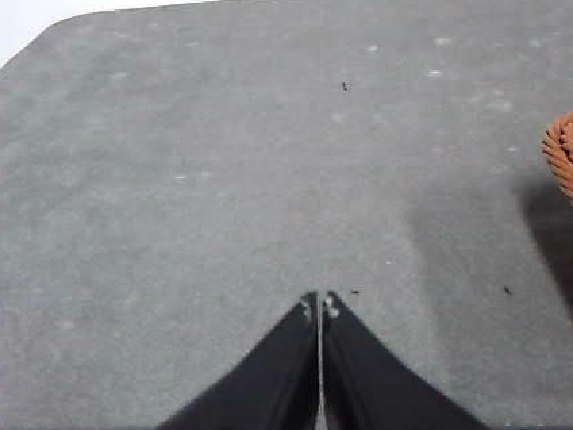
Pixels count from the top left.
the surface at (537,26) distance to camera (centimeters) = 56.7
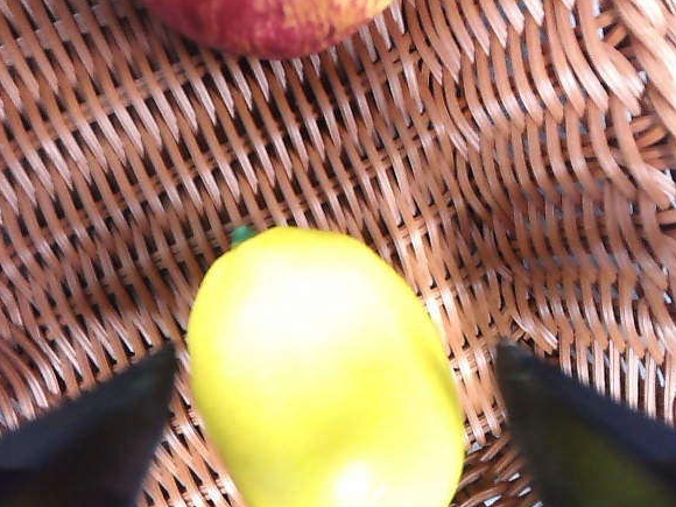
the surface at (485,132) distance to camera (centimeters) = 14.4
